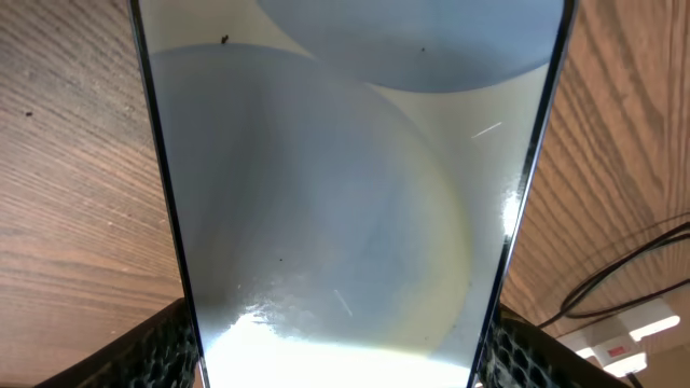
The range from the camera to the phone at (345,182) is 2.8 in.
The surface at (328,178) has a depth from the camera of 2.8 in.
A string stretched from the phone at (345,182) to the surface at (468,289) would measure 1.5 in.
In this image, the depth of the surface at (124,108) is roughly 5.2 in.
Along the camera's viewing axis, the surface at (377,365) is 3.6 in out.
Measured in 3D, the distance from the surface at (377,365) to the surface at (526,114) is 2.7 in.
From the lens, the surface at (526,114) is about 2.5 in away.
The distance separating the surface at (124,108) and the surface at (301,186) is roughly 4.0 in.
